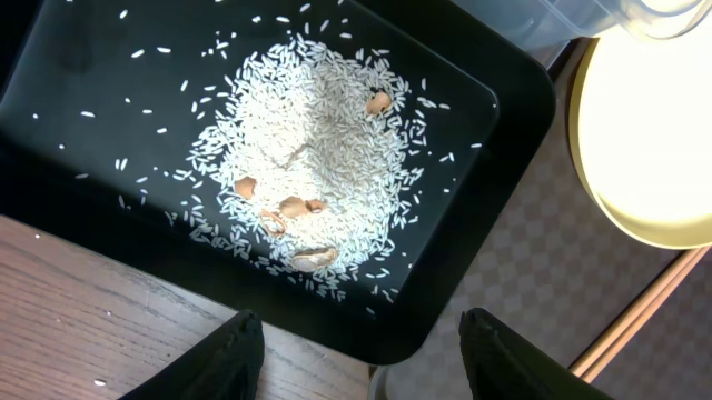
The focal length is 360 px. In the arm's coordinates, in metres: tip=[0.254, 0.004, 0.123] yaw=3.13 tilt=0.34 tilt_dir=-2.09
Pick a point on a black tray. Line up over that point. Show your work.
Black tray: pixel (70, 72)
Where the gripper would land: (322, 222)
Offset right in the image: about -0.132 m
Offset up in the image: about 0.082 m
Image right, in the arm's axes = (cos(yaw), sin(yaw)) = (cos(3.13), sin(3.13)) = (-1.000, 0.012)
Image up, in the arm's axes = (-sin(yaw), cos(yaw)) = (-0.012, -1.000)
Move = offset right * image right + offset up * image up = -0.132 * (-1.000, 0.012) + 0.082 * (-0.012, -1.000) = (0.131, -0.084) m
Goal = tip + move = (0.254, 0.004) + (0.131, -0.084) = (0.385, -0.080) m
Distance to move = sqrt(0.131^2 + (-0.084)^2) = 0.156 m
Lined up before moving (within 0.02 m)? 0.156 >= 0.02, so no
